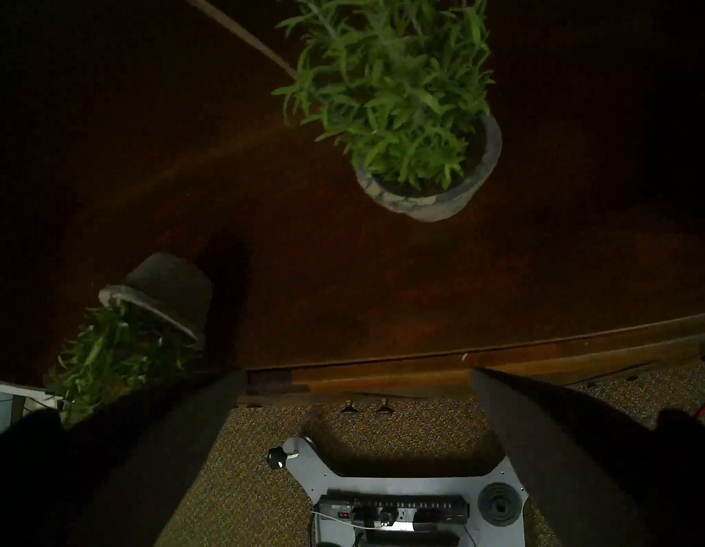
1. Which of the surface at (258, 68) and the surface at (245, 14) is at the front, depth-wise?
surface at (245, 14)
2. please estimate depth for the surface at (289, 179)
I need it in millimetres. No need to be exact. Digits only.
353
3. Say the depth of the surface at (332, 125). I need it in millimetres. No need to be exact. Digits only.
181
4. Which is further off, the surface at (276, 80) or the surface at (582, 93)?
surface at (276, 80)
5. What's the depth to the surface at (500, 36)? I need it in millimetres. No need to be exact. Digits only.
287
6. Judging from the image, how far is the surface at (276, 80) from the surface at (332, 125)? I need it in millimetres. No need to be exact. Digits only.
210
